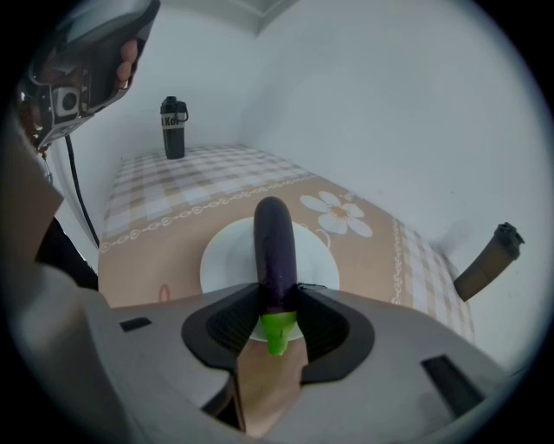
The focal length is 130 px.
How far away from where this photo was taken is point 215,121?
23.10 inches

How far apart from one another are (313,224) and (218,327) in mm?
231

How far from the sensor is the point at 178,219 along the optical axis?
0.19m

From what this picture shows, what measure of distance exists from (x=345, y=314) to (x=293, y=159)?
1.946ft

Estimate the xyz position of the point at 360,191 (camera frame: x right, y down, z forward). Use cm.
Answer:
(29.7, -10.7, 41.5)

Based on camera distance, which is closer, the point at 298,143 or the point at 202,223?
the point at 202,223

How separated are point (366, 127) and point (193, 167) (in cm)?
57.2

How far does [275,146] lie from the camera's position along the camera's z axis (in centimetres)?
58.1

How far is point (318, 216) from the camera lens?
27.8 centimetres

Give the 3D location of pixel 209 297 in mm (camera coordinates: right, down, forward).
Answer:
(-44, 49, 72)

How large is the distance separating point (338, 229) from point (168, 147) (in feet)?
1.99

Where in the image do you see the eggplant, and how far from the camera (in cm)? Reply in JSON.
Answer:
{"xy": [273, 243], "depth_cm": 11.2}

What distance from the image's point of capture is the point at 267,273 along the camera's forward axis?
0.347ft

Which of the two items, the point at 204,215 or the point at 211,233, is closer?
the point at 211,233

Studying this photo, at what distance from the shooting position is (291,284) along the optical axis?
105 millimetres

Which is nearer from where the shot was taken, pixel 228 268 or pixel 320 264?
pixel 228 268

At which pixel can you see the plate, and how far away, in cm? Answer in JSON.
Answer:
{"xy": [223, 259], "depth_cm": 15.2}

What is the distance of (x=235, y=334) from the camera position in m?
0.07

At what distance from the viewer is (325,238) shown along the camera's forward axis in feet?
0.76
